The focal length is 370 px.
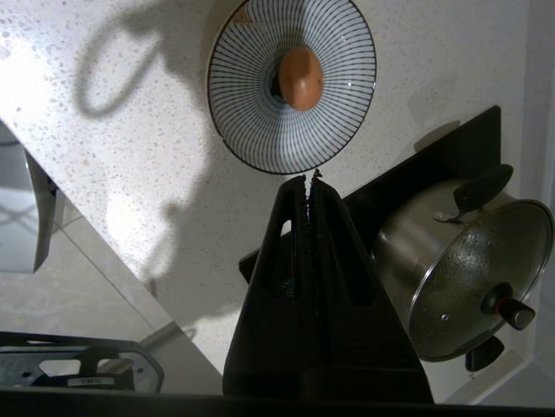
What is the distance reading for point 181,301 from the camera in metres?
0.45

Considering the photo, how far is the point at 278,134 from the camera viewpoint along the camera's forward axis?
1.248 feet

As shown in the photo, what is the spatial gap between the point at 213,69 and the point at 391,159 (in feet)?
0.91

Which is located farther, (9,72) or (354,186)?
(354,186)

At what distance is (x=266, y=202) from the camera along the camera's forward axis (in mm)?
440

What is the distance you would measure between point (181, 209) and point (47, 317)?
46.60 inches

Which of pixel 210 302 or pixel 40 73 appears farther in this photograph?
pixel 210 302

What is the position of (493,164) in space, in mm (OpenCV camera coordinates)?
(337, -68, 583)

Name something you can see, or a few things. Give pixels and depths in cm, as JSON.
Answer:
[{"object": "striped plate", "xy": [257, 133], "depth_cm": 36.8}]

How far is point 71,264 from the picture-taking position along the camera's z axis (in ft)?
4.05

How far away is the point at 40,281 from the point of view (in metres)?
1.21

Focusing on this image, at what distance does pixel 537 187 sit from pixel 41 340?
0.76 m

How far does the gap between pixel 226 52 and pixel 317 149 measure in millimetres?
136

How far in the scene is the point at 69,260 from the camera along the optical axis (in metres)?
1.23

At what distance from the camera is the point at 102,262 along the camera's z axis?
4.207 ft

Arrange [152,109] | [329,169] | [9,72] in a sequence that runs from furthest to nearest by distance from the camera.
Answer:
[329,169] > [152,109] > [9,72]

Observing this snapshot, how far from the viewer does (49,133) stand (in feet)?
1.04

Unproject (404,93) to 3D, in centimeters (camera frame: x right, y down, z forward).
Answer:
(15.6, -14.2, 46.2)
